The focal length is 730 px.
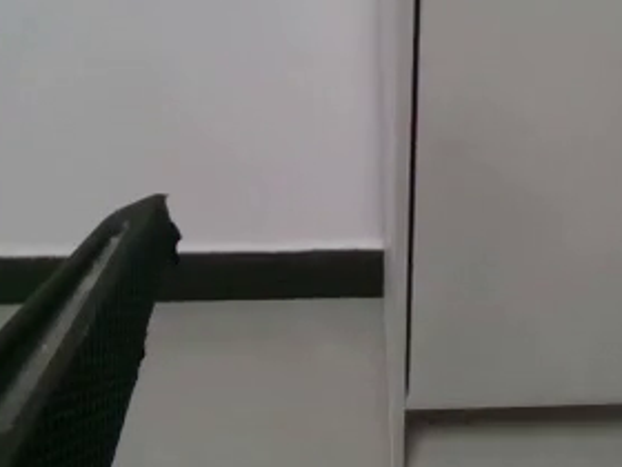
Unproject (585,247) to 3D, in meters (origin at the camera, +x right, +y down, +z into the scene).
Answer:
(0.200, 0.011, 0.510)

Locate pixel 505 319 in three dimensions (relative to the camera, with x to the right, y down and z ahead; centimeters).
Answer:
(15.3, 6.8, 55.8)

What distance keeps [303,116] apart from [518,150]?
35.6 cm

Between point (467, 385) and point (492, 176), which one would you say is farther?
point (467, 385)

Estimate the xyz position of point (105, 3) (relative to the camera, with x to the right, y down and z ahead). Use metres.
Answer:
(-0.194, -0.218, 0.713)

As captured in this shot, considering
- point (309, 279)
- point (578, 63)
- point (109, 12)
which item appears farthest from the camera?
point (309, 279)

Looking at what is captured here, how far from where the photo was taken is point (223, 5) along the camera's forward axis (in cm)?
70.8

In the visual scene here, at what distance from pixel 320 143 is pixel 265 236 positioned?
0.478 feet

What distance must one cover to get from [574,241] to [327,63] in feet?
1.112

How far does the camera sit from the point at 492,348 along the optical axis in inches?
22.80

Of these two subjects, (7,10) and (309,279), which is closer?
(7,10)

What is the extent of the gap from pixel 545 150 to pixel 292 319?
19.58 inches

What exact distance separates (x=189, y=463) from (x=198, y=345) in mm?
151

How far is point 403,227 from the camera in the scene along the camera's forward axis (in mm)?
492

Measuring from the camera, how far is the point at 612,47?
412 mm

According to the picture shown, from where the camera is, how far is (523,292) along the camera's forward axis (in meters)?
0.540

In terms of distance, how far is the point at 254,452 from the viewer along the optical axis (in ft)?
2.554

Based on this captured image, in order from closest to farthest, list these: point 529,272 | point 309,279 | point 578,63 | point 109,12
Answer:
point 578,63 < point 529,272 < point 109,12 < point 309,279

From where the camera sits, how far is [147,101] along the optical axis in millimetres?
774

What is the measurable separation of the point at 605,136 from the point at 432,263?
0.491 feet

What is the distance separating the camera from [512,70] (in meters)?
0.422

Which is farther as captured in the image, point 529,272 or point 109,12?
point 109,12

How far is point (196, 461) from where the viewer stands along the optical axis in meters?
0.775
